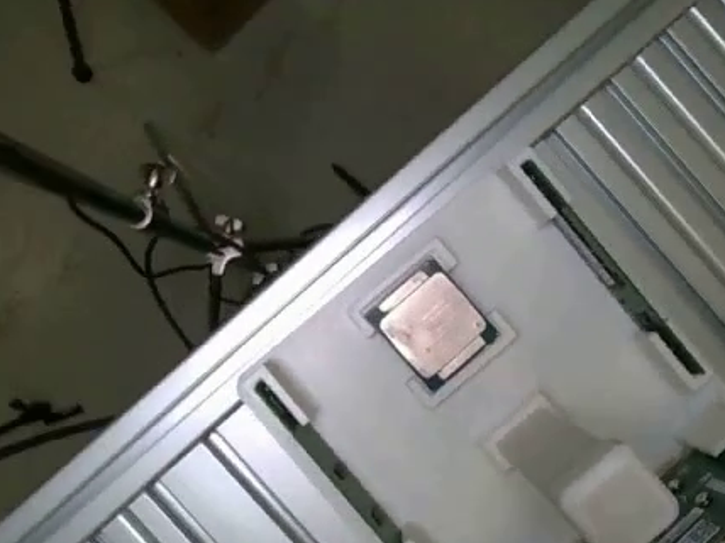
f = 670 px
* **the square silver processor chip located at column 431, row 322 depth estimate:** 32.9cm
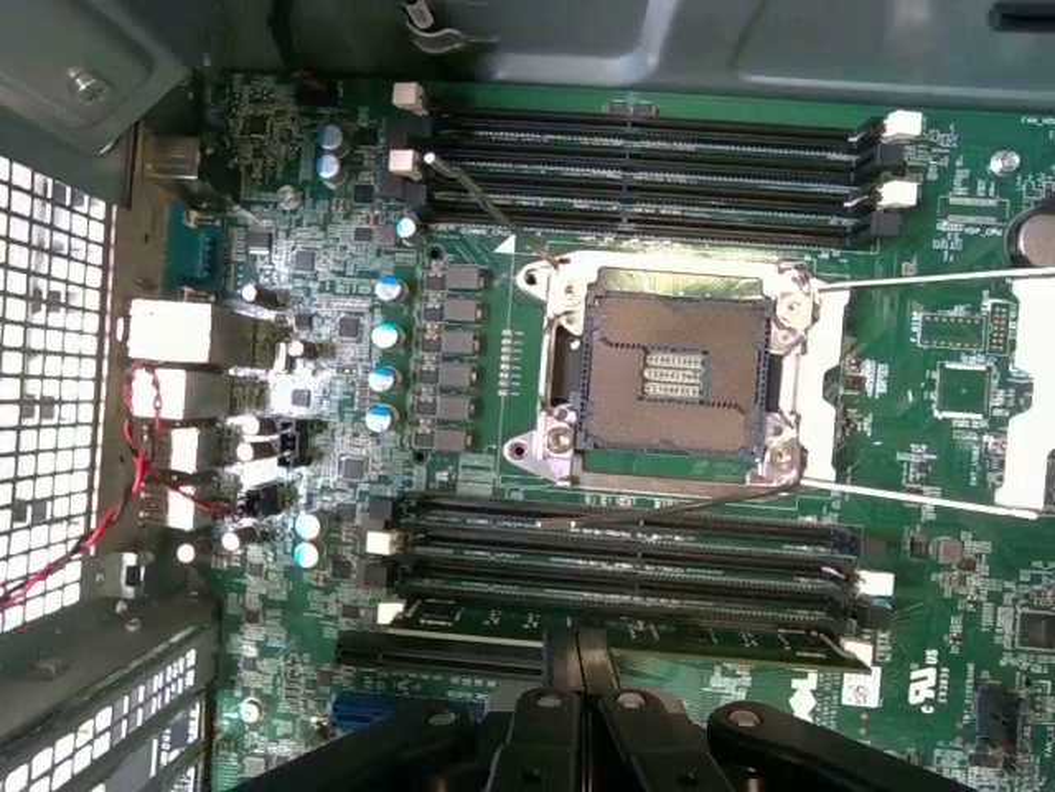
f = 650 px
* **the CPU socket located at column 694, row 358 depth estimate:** 20.8cm
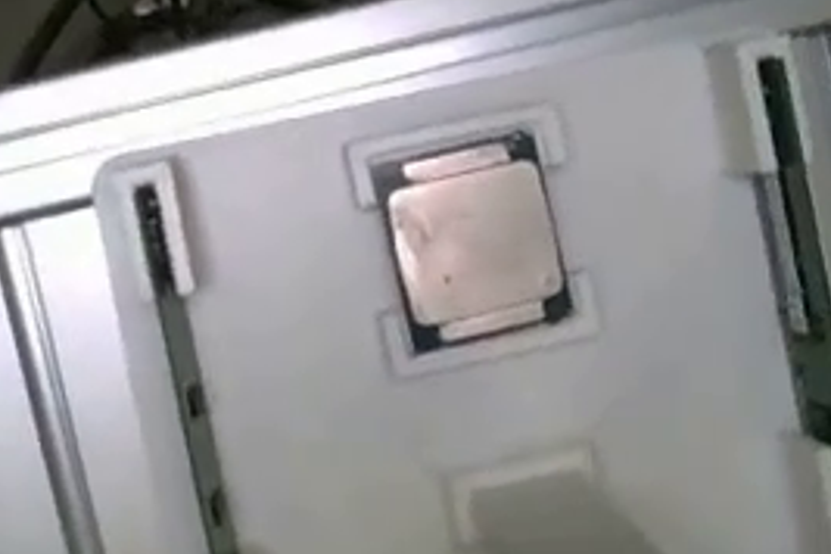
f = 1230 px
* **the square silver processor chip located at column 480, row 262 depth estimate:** 32.7cm
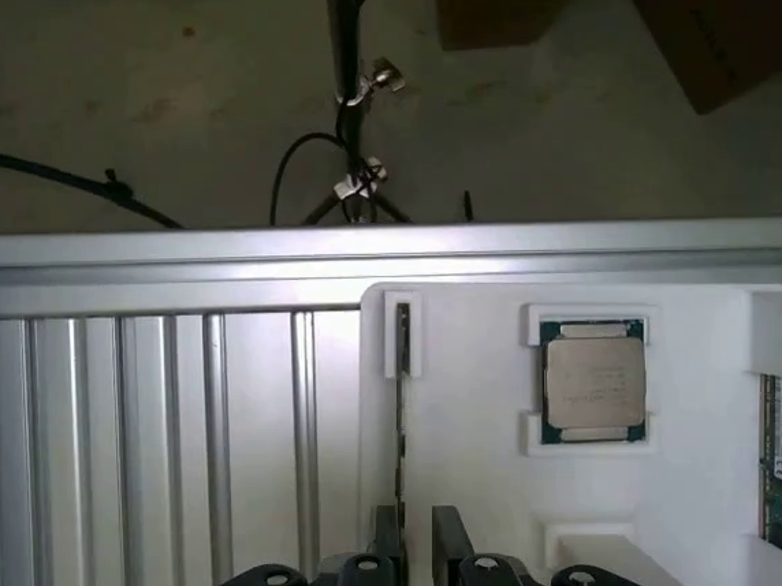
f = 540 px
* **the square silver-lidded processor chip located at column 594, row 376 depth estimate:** 22.5cm
